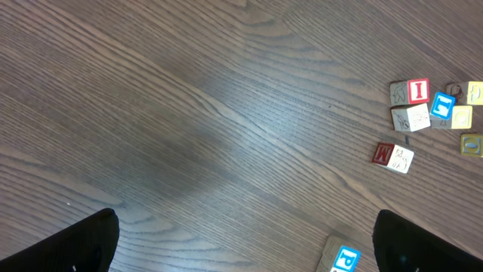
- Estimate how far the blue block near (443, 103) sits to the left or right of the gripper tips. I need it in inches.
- 10.1 in to the right
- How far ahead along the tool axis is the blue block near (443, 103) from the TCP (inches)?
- about 9.0 in
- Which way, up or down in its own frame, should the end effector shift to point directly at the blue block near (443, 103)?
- down
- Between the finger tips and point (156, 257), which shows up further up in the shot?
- the finger tips
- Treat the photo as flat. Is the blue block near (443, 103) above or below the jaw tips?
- above
